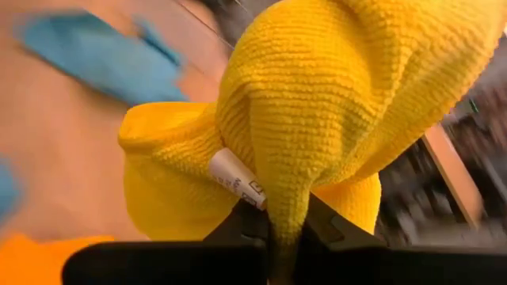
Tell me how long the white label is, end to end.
2.3 cm.
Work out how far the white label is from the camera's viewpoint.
8.1 cm.
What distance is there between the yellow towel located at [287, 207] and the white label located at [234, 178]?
1.9 cm.
